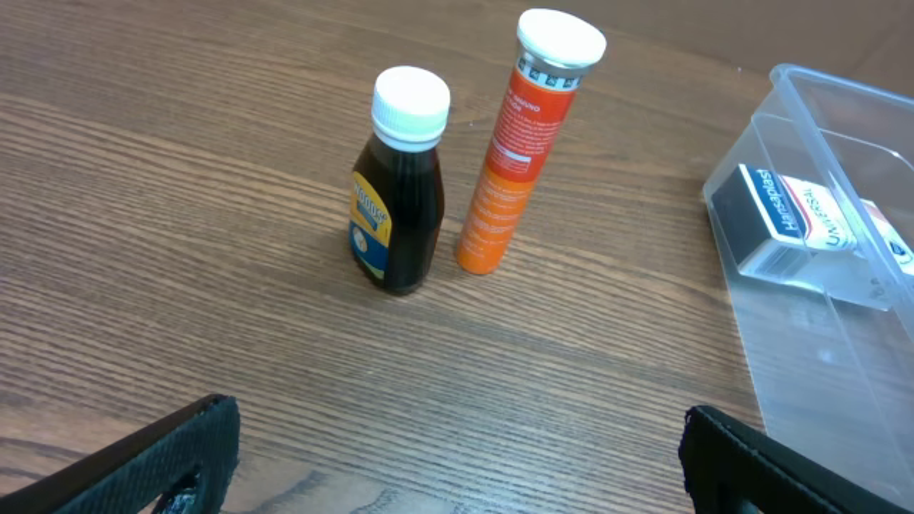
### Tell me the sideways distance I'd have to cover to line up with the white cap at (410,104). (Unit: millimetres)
Left by 17 mm

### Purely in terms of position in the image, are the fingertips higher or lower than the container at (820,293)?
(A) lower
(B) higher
A

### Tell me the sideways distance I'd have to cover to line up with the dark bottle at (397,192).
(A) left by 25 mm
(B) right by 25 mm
A

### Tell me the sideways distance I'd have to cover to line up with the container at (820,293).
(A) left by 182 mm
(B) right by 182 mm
B

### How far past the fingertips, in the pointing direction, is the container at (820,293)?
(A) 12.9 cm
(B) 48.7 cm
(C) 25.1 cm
A

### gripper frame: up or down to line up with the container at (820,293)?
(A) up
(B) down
B

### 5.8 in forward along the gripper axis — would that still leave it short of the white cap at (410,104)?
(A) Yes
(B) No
B

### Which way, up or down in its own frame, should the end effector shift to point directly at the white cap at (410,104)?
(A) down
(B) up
B

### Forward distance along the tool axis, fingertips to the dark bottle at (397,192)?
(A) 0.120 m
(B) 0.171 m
A

